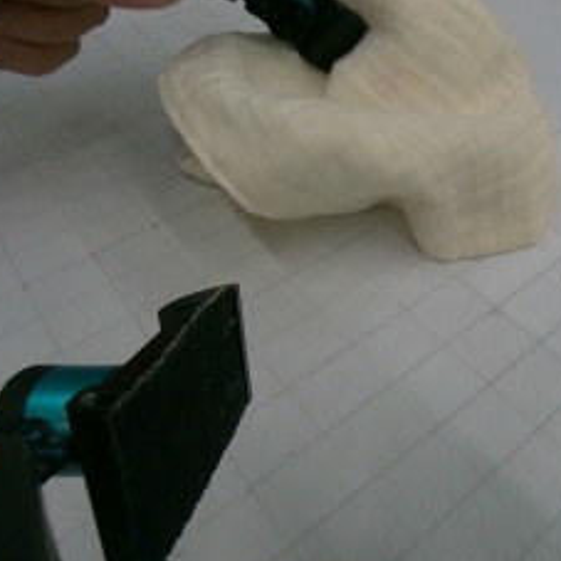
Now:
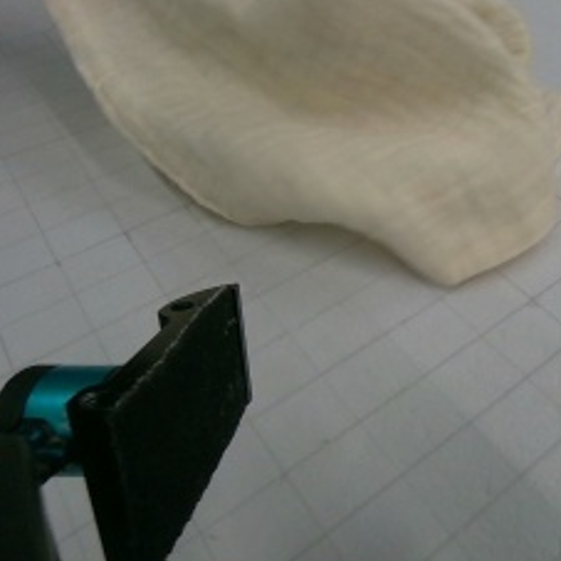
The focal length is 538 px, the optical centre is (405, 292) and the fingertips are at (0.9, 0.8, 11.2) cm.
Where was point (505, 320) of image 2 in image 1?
[469, 328]
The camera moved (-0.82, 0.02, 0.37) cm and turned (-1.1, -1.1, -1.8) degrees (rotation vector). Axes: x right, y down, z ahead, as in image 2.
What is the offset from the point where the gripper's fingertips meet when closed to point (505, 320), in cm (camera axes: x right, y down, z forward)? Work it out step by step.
Same point in image 1: (469, 328)
Lens distortion: small
Without the rotation = (469, 328) rotated by (1.1, 1.1, 1.8) degrees = (478, 320)
Shift in x = 478 − 505 = -27 px
Pixels from centre = 478 − 405 = 73 px
Depth = (focal length × move right − pixels from centre × move ahead) / shift = (538 × (-0.82) − 73 × 0.37) / (-27) = (-441.16 − 27.01) / (-27) = -468.17 / (-27) = 17.3 cm
Right of the camera = (x − centre x) × depth / focal length = (505 − 405) × 17.3 / 538 = 3.2 cm
Down from the camera = (y − centre y) × depth / focal length = (320 − 292) × 17.3 / 538 = 0.9 cm
From the fingertips = (right, down, depth) − fingertips = (3.2, 0.9, 17.3) − (0.9, 0.8, 11.2) = (2.3, 0.1, 6.1) cm
Is that point where the fingertips would close? no
